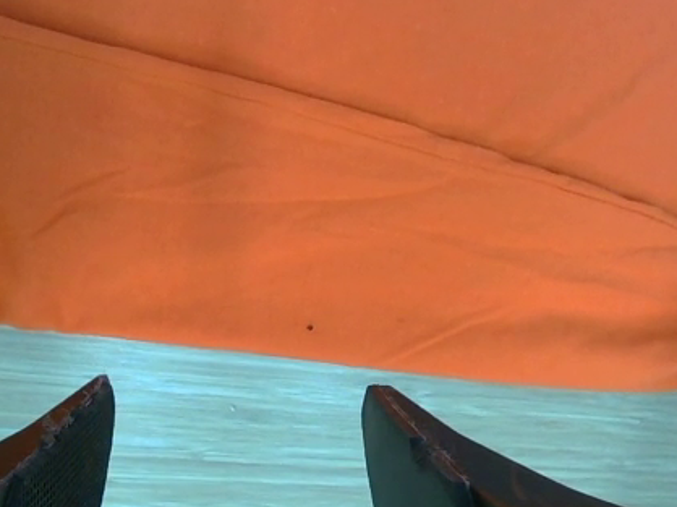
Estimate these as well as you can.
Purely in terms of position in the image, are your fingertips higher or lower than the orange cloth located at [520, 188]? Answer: lower
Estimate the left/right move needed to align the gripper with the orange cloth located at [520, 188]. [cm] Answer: right 12.4 cm
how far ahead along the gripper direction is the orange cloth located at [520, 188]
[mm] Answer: 146 mm
